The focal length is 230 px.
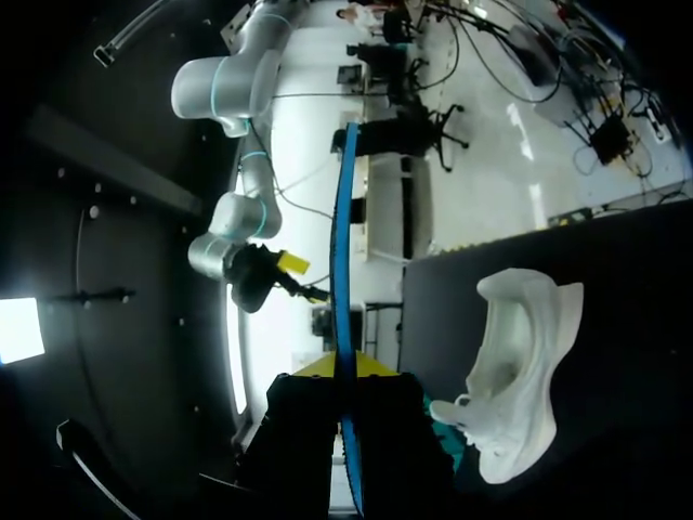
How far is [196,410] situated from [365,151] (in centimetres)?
415.1

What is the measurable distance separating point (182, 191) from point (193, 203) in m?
0.286

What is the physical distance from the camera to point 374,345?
3155 mm

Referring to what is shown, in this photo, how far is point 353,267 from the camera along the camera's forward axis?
3191 millimetres

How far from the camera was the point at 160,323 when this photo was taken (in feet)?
6.913

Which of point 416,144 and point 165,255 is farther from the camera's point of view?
point 165,255

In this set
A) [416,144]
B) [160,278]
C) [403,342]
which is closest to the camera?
[403,342]

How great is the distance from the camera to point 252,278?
13.57 inches

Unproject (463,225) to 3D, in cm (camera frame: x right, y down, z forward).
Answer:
(98.1, -33.8, 173.1)

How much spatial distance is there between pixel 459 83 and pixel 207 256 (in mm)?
2319

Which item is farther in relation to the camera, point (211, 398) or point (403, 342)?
point (211, 398)

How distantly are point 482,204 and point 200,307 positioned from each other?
12.163ft

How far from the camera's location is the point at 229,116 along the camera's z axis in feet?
0.966

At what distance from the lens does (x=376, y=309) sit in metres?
3.044

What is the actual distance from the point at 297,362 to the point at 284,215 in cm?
216.3

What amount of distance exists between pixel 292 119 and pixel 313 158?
935 mm

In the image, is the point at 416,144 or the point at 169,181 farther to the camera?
the point at 169,181

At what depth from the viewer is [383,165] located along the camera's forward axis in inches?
126.75

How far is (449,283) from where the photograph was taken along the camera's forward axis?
491 mm

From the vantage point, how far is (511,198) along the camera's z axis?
109.2cm

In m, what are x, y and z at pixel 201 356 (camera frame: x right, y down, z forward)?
(-2.261, 1.414, 2.835)

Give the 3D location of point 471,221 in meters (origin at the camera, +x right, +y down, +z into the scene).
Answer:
(0.986, -0.353, 1.606)

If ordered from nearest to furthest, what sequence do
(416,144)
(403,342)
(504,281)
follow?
(504,281) → (403,342) → (416,144)
